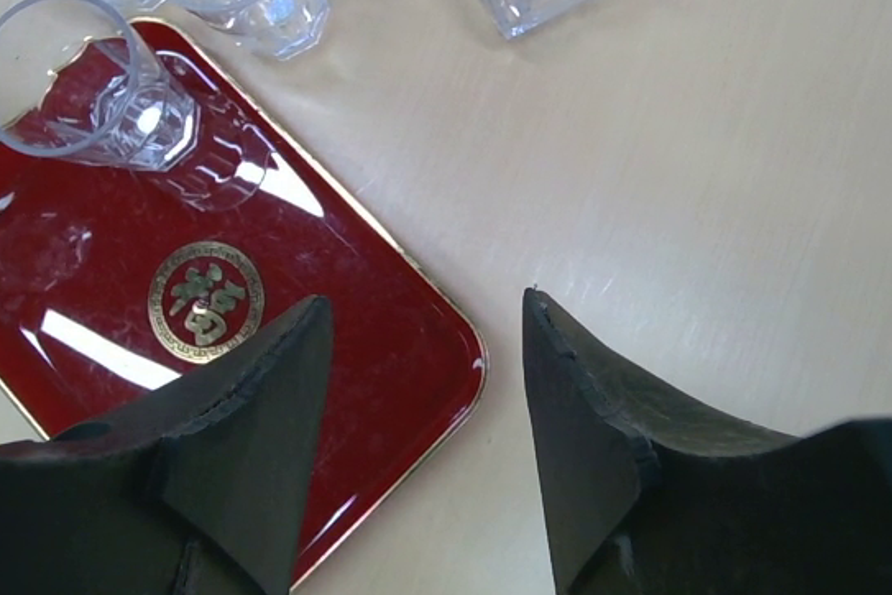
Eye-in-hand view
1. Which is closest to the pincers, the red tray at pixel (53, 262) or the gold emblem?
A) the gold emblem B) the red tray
A
